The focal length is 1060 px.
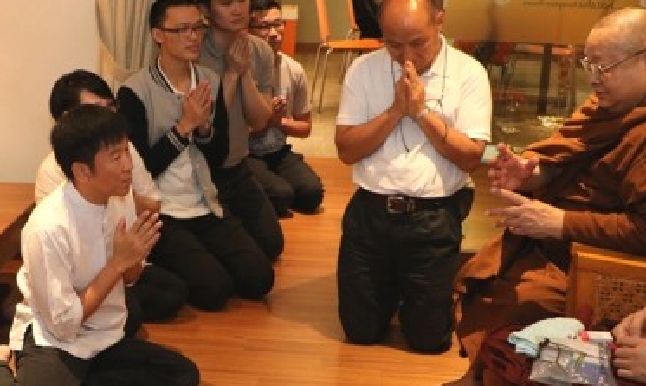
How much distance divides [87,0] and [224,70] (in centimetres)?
81

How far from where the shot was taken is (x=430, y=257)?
3.67m

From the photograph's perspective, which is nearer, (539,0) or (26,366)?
(26,366)

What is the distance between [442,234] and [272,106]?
4.13 feet

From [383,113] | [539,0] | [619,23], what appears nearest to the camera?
[619,23]

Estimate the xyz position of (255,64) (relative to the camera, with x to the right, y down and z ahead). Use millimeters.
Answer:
(-294, -558, 4595)

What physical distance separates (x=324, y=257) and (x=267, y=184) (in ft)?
1.98

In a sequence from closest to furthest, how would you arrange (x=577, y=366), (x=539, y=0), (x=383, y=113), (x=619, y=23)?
(x=577, y=366) → (x=619, y=23) → (x=383, y=113) → (x=539, y=0)

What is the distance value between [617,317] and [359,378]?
0.96m

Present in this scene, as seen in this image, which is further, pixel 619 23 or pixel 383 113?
pixel 383 113

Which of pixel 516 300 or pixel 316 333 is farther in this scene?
pixel 316 333

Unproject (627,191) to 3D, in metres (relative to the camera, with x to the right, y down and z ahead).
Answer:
(0.82, 0.00, 2.92)

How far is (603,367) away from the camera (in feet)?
7.82

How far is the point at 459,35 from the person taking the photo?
4612 mm

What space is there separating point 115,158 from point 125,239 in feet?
0.79

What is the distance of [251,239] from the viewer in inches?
169

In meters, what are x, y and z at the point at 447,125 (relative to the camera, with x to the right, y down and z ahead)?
(0.42, -0.23, 3.57)

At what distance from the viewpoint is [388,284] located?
3.78m

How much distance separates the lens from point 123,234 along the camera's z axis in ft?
9.86

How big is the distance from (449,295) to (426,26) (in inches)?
36.6

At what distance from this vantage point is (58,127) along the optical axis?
9.68 ft

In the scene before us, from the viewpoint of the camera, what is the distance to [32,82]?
4684mm

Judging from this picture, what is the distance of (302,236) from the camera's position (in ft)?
16.2
